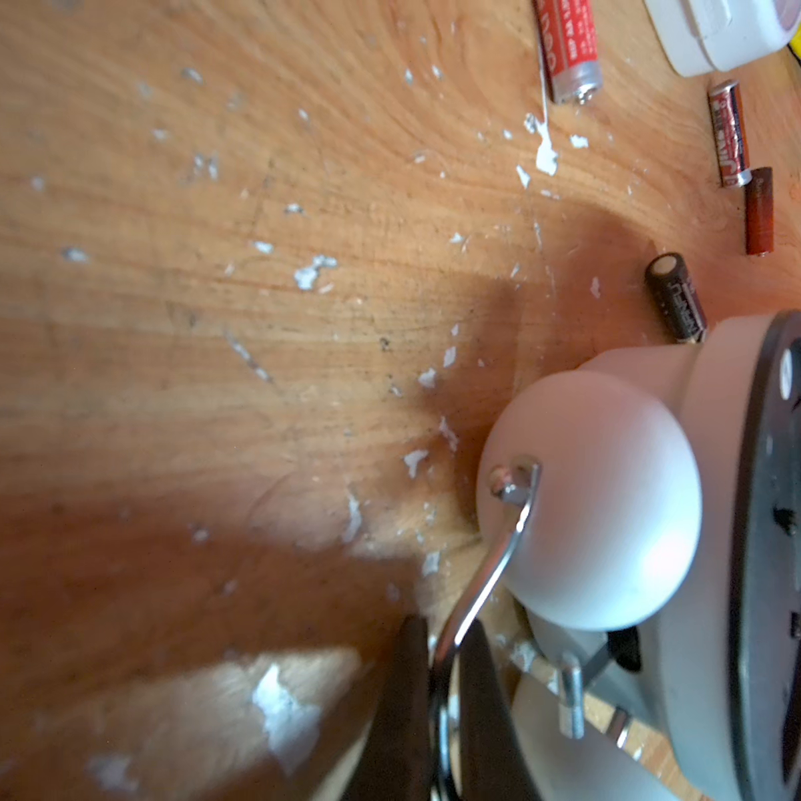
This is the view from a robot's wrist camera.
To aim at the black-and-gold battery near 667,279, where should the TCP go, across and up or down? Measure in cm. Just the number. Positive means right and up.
(8, 4)
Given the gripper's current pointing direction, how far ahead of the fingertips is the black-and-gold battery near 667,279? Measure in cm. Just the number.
11
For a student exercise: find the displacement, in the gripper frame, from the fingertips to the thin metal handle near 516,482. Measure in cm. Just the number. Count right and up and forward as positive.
(1, 3, 1)
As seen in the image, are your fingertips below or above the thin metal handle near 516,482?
below
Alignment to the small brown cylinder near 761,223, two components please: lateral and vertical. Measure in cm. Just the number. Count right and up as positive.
(19, 5)
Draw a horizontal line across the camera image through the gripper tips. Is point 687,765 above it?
no
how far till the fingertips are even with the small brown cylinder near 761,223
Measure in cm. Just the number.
23
